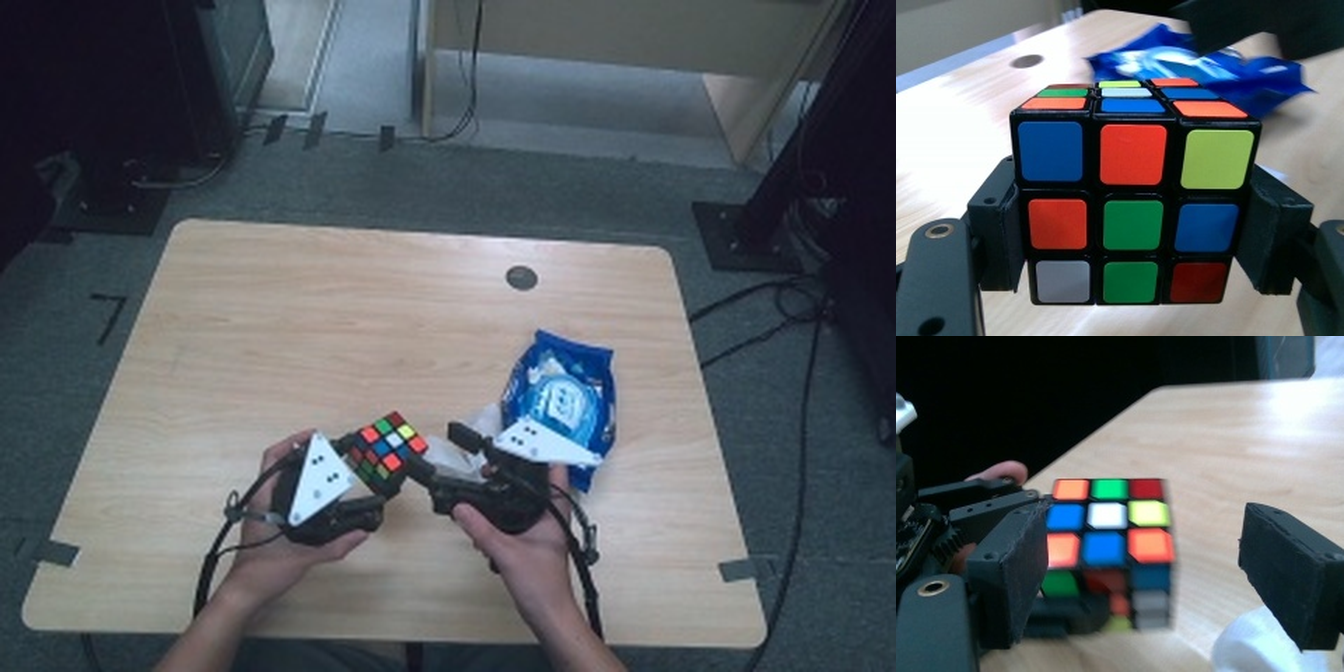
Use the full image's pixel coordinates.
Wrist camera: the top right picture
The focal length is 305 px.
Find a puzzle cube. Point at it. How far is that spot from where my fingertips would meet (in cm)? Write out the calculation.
Where the fingertips would meet: pixel (1118, 173), depth: about 11.2 cm
Puzzle cube: pixel (1131, 203), depth: about 7.7 cm
Ahead = object depth - fingertip depth = 7.7 - 11.2 = -3.5 cm
Right of the fingertips: about 0.0 cm
Down from the fingertips: about 0.7 cm
Total distance = sqrt(ahead^2 + right^2 + down^2) = sqrt((-3.5)^2 + 0.0^2 + 0.7^2) = 3.6 cm
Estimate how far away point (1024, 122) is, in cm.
7.3
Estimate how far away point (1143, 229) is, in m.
0.080
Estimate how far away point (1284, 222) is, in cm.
6.7
